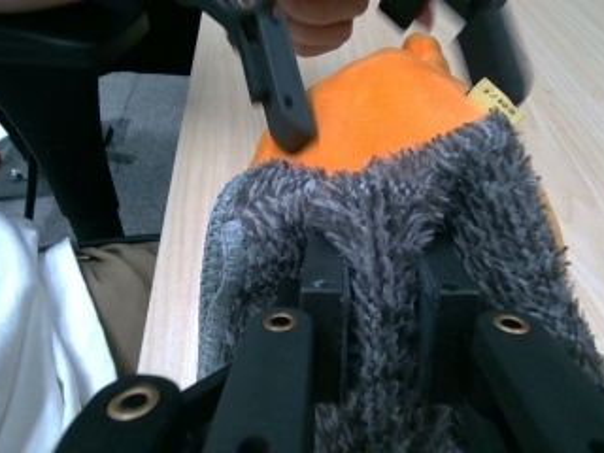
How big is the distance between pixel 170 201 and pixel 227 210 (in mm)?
185

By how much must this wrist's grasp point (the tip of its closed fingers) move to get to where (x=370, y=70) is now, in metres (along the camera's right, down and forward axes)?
(0.004, -0.053, 0.010)

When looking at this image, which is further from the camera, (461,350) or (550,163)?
(550,163)

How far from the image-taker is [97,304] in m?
0.30

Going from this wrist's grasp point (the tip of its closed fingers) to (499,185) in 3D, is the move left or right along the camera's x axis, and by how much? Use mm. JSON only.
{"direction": "right", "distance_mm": 23}

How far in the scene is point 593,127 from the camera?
0.28 meters

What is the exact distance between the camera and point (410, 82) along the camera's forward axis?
113 millimetres

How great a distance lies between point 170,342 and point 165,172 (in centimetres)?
114.2

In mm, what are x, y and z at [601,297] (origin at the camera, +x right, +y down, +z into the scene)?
(151, 36, 196)

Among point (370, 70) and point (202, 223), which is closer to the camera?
point (370, 70)

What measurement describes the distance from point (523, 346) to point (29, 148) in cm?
49.1

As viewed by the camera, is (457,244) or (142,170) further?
(142,170)

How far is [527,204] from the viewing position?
0.262ft

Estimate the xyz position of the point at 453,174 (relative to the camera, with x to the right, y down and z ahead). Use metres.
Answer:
(0.031, -0.011, 0.083)

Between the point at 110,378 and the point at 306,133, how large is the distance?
0.23m

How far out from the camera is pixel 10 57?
31.2cm

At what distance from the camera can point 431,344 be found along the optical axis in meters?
0.07

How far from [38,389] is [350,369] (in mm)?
244

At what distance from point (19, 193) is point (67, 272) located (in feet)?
3.67

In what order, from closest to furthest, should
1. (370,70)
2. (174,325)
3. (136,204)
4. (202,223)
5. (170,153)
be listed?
(370,70) → (174,325) → (202,223) → (136,204) → (170,153)

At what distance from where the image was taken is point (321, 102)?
0.12 meters

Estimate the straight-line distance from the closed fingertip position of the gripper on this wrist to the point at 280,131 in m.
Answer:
0.04

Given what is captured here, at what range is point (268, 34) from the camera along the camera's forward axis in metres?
0.12

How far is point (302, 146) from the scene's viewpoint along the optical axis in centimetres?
11.4

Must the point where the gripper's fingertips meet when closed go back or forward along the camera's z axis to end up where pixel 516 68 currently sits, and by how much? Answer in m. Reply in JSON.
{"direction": "forward", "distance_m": 0.033}

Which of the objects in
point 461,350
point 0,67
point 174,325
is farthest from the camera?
point 0,67

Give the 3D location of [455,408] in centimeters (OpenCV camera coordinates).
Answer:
(3.0, 3.6, 7.8)
